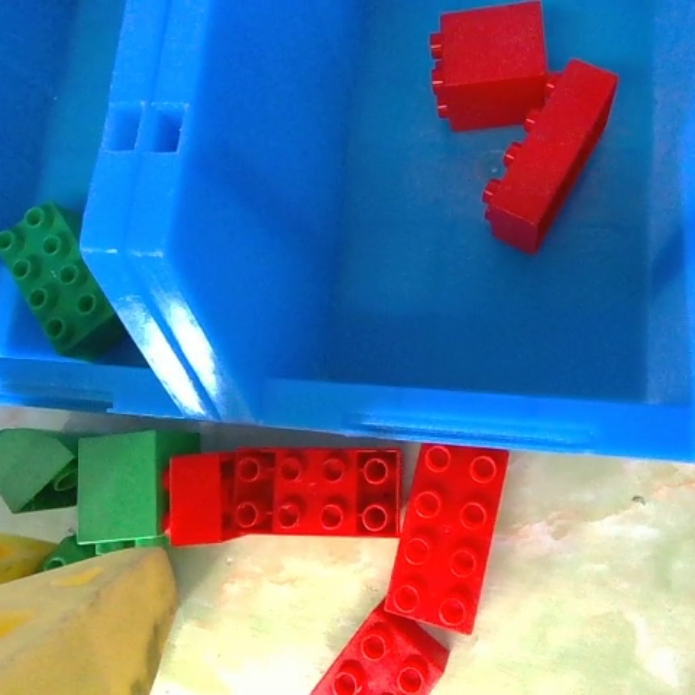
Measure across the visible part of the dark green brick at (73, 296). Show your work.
Actual span ≈ 6.8 cm
Edge pixels: (26, 212), (105, 352)
Apparent span = √((105 - 26)² + (352 - 212)²) = 161 px
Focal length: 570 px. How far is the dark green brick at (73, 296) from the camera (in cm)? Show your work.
Distance from the camera = focal length · actual span / apparent span = 570 · 6.8 / 161 = 24.1 cm
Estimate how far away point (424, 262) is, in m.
0.233
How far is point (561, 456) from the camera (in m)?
0.214
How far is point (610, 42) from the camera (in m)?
0.237
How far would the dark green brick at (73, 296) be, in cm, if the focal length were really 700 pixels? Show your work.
Distance from the camera = focal length · actual span / apparent span = 700 · 6.8 / 161 = 29.6 cm
